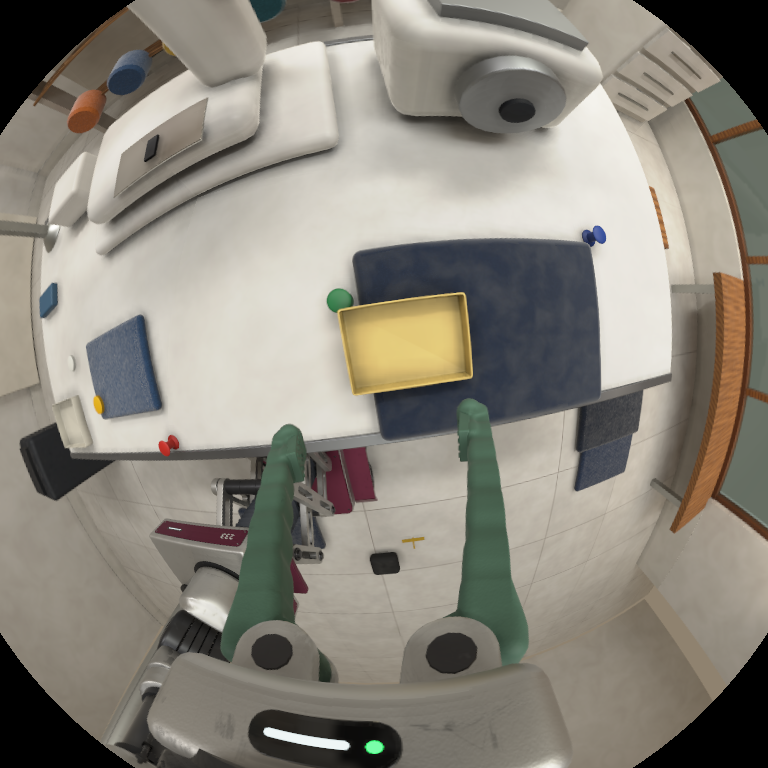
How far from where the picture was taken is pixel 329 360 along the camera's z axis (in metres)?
0.503

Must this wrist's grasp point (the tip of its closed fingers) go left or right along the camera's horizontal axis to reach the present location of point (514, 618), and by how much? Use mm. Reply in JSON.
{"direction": "right", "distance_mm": 29}

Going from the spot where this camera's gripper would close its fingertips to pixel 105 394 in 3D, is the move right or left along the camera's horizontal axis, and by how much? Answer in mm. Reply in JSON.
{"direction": "left", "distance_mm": 785}

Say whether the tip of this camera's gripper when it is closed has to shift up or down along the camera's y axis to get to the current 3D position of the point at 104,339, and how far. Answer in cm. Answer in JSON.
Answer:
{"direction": "up", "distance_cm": 14.8}

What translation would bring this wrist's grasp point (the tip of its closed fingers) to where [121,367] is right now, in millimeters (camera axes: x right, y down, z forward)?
(-668, -71, 306)

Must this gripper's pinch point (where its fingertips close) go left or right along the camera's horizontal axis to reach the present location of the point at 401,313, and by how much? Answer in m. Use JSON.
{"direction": "right", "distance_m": 0.031}

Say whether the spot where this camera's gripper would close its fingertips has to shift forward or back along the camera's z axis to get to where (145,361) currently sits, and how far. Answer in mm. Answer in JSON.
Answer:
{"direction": "forward", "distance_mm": 306}

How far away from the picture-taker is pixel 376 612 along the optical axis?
1727mm

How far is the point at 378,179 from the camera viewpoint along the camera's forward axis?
1.385ft

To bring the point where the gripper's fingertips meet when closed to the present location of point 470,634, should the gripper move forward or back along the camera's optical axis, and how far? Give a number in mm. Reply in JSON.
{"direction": "back", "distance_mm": 136}

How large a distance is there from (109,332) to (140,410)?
0.231m

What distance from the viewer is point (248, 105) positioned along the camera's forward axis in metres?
0.267

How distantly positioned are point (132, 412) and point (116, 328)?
0.223 m

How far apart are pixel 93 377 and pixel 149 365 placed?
295 mm

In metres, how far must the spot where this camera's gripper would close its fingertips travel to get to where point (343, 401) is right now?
0.358

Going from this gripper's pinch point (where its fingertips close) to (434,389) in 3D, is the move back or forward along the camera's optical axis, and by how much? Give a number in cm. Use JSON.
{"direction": "forward", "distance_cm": 30.6}

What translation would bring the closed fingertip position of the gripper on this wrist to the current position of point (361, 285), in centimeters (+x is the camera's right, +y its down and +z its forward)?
(-3.5, -19.4, 26.9)

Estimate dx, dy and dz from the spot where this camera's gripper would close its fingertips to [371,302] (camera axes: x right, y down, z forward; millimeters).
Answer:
(-18, -165, 274)

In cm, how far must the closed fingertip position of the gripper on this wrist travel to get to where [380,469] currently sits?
128.7

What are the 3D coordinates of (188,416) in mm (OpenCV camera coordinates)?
(-460, 76, 533)
